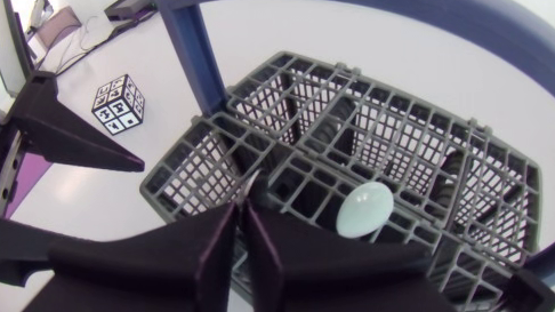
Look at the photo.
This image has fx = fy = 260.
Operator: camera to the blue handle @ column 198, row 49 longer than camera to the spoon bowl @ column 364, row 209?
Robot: yes
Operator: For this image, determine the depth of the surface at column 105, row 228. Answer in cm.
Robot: 26.0 centimeters
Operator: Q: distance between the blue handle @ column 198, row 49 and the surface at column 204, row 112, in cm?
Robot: 4.7 centimeters
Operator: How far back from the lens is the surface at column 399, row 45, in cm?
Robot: 36.0 centimeters
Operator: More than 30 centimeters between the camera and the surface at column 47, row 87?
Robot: no
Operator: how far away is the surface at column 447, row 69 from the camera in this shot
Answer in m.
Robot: 0.317 meters
